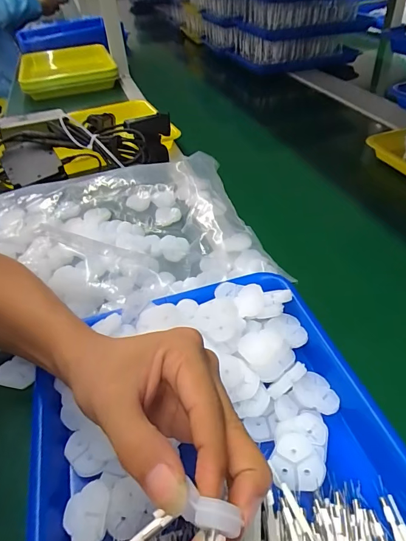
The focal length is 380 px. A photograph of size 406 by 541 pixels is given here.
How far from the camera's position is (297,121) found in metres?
1.172

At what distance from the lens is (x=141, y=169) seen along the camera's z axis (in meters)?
0.537

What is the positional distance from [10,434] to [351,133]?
1241 mm

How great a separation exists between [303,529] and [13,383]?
26.7 centimetres

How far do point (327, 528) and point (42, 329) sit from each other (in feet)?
0.741

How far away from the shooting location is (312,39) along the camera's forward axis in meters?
1.061

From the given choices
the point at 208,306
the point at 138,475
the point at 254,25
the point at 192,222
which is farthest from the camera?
the point at 254,25

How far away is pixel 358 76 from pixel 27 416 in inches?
48.07

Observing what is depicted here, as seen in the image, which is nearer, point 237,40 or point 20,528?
point 20,528

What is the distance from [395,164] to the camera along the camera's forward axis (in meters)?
0.592

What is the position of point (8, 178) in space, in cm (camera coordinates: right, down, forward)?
(-28.7, -13.6, 56.1)

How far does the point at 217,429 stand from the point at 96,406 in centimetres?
6.2

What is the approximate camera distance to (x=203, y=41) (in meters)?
1.364

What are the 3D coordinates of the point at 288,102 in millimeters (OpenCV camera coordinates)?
(258, -507, 1150)

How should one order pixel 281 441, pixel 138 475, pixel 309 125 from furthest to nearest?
1. pixel 309 125
2. pixel 281 441
3. pixel 138 475

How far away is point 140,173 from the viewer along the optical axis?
54.5 cm

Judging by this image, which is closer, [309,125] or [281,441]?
[281,441]

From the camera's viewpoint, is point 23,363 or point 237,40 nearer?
point 23,363

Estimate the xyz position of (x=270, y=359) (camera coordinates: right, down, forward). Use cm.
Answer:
(5.5, 7.2, 30.7)

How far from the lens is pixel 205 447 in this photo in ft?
0.571

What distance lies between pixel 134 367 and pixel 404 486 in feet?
0.660

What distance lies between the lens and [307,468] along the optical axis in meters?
0.261

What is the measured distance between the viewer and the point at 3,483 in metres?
0.288
